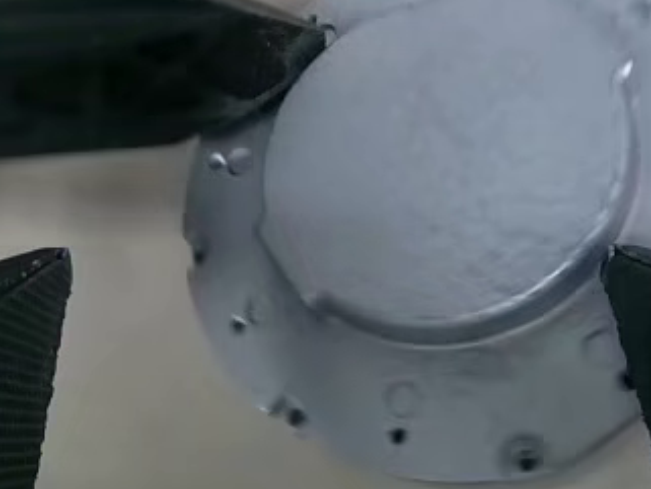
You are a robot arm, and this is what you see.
Q: In this picture, how far from the camera is pixel (222,53)? No need to be exact. Use a full sentence.
A: Pixel (222,53) sits 122 mm from the camera.
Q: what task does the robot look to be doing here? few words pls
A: Gripping or handling a round gray part
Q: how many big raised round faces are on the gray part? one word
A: One
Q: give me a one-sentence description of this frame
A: A gray, roughly round metal-looking part with a raised disc and small holes around its flange sits over a plain beige surface, with dark gripper parts at the edges of the view.
